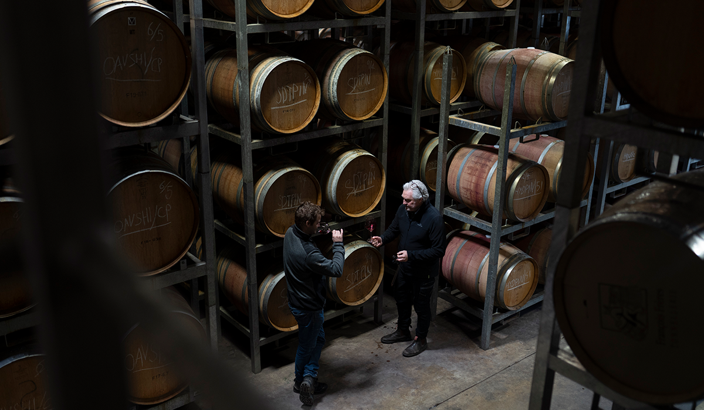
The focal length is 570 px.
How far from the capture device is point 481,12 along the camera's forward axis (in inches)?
285

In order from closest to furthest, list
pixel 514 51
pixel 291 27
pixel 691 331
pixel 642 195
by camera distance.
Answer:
1. pixel 691 331
2. pixel 642 195
3. pixel 291 27
4. pixel 514 51

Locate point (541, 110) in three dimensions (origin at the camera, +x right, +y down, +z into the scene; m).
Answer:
(2.07, -1.04, 6.19)

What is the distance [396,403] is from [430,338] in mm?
1378

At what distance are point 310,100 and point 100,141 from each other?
5.12 m

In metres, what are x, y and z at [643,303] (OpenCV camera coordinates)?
(0.91, 0.31, 1.77)

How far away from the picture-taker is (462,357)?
21.5 feet

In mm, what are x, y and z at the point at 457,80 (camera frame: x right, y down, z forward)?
(1323, -1567, 7113)

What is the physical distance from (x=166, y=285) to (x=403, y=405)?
8.75 feet

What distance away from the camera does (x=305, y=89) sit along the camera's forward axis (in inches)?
219

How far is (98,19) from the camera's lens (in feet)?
12.0

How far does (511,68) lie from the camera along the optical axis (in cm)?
570

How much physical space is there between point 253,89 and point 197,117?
2.92ft

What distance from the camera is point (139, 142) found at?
4.13 metres

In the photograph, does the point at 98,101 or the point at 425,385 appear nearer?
the point at 98,101

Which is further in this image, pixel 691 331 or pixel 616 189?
pixel 616 189

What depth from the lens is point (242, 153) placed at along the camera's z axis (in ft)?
18.2

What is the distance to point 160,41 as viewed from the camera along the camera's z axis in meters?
4.04

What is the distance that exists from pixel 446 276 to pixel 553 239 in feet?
16.1

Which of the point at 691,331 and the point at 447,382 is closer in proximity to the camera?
the point at 691,331

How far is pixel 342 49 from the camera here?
597cm

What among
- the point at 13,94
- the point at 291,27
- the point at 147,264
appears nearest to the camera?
the point at 13,94

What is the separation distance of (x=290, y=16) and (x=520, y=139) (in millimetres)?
3039
